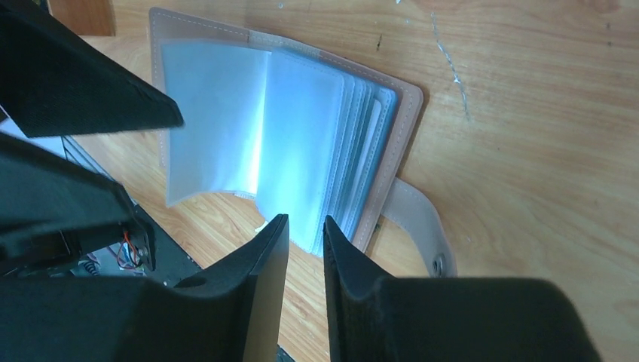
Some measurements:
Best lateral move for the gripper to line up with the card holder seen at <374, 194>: right.
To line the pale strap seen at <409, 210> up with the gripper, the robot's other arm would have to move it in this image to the left.
